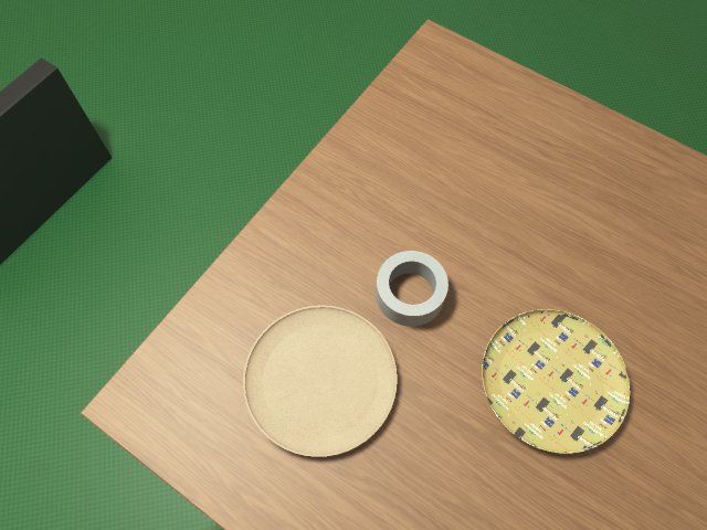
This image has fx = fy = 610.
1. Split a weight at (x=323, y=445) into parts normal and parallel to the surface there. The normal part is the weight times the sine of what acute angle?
around 68 degrees
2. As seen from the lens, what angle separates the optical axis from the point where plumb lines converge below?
around 25 degrees
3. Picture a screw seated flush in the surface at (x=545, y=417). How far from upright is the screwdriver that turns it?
around 0 degrees
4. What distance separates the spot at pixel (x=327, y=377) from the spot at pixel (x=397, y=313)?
around 6 inches
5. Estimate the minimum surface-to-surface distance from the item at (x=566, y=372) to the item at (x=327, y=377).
around 5 inches
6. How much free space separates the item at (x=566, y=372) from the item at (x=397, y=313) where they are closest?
around 4 inches
